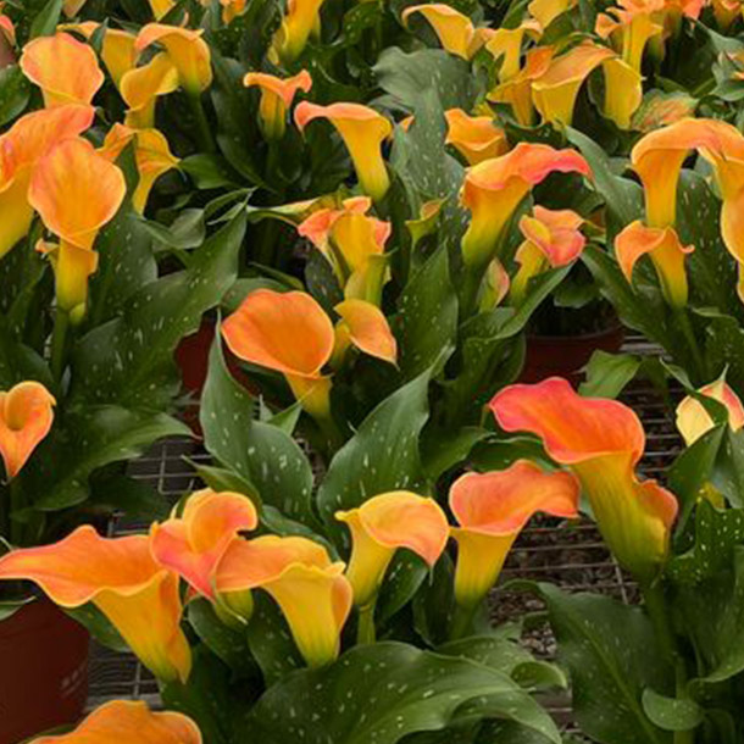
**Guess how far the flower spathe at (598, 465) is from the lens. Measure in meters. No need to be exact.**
1.2 meters

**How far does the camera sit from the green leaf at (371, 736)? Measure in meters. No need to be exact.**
1.2 meters

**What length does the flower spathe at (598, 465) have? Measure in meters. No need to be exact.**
0.1 meters

